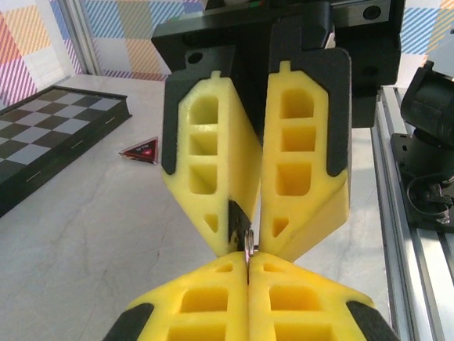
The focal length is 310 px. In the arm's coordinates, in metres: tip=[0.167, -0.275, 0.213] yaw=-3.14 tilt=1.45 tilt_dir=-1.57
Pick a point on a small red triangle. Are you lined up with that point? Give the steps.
Small red triangle: pixel (145, 152)
Spot straight below the gripper: below the picture
Offset right in the picture ≈ -0.161 m
Offset up in the picture ≈ 0.343 m
Picture right, in the arm's axes = (cos(yaw), sin(yaw)) = (cos(-3.14), sin(-3.14)) = (-1.000, -0.002)
Picture up, in the arm's axes = (-sin(yaw), cos(yaw)) = (0.002, -1.000)
Move = offset right × picture right + offset up × picture up = -0.161 × (-1.000, -0.002) + 0.343 × (0.002, -1.000) = (0.162, -0.343) m
New position = tip + move = (0.167, -0.275) + (0.162, -0.343) = (0.329, -0.618) m
Distance to move = √(0.162² + (-0.343)²) = 0.379 m
Lined up (within 0.02 m)? 0.379 ≥ 0.02, so no
